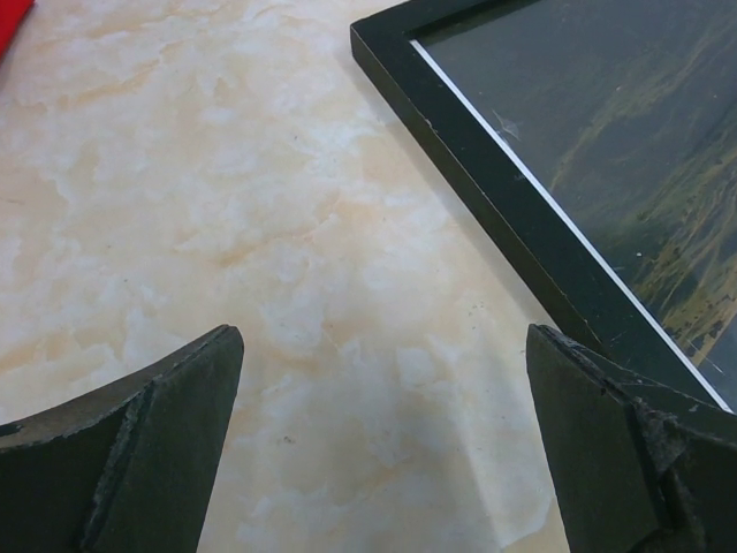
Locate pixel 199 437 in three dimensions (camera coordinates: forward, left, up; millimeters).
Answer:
(118, 40, -38)

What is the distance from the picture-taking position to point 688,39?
0.247 meters

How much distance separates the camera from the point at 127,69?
0.276m

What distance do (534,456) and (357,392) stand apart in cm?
6.7

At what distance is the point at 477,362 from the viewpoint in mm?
190

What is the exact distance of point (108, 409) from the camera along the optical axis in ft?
0.289

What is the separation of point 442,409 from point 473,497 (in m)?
0.031

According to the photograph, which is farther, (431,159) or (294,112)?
(294,112)

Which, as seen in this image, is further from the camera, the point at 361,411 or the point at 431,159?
the point at 431,159

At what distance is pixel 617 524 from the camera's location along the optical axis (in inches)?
3.62

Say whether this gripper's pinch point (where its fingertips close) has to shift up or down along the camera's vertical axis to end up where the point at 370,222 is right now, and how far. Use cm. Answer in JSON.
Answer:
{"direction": "up", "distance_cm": 4.3}

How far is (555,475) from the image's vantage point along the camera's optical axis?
0.125 meters

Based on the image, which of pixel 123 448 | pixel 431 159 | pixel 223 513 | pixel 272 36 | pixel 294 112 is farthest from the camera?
pixel 272 36

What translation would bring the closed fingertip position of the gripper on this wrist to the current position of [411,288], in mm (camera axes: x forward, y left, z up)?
(57, -14, 14)

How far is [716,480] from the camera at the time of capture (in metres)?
0.064

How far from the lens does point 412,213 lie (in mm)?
222

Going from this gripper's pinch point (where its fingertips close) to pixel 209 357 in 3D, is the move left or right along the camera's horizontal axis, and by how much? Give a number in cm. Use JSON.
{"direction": "left", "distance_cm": 4.4}

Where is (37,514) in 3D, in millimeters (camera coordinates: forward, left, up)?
(64, 42, -30)

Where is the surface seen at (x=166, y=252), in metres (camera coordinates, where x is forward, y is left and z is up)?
(0.221, 0.089, 0.010)

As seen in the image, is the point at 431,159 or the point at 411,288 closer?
the point at 411,288

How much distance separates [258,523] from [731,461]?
0.149m

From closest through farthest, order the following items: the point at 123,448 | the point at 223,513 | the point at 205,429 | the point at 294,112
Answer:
the point at 123,448, the point at 205,429, the point at 223,513, the point at 294,112

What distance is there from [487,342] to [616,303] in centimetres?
4.9

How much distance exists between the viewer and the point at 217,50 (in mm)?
280

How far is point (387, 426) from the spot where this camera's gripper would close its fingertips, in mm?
48

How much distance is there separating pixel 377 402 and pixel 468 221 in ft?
0.290

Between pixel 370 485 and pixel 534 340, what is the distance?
78 mm
